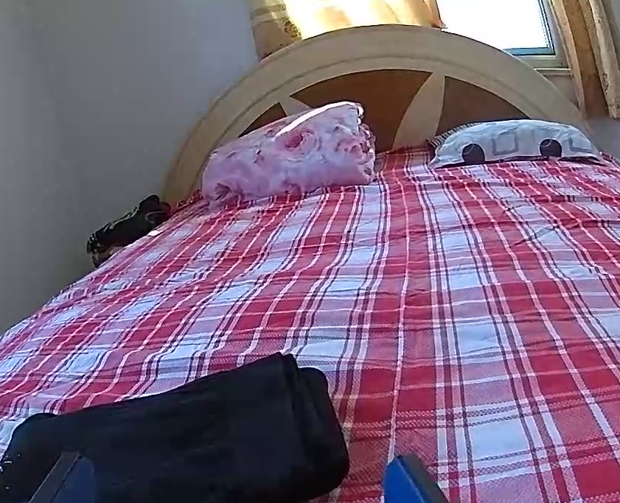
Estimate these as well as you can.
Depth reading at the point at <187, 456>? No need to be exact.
31 cm
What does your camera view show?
It shows a bed covered with a red and white plaid sheet, with a folded black cloth in the foreground and a pink floral bundle and a white pillow near the headboard.
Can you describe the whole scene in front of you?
You are facing a bed with an arched wooden headboard, set against a plain wall beneath a window with golden curtains. The bed has a red and white plaid cover, with a pink floral bundle and a white pillow with dark round shapes near the head. A folded black cloth lies close to you, and some dark fabric sits at the far left edge.
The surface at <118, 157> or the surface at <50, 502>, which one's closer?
the surface at <50, 502>
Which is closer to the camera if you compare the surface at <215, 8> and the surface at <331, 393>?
the surface at <331, 393>
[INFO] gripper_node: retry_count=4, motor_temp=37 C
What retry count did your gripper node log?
4 retries
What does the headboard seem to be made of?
It seems to be made of wood.
